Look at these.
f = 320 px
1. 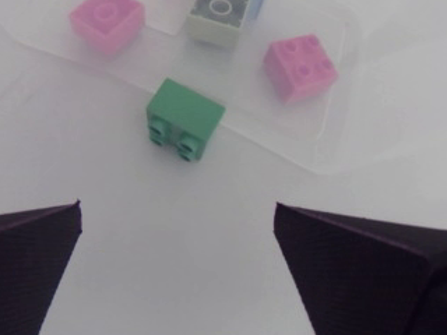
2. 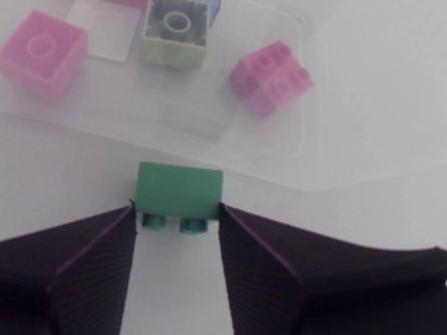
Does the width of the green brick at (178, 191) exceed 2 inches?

no

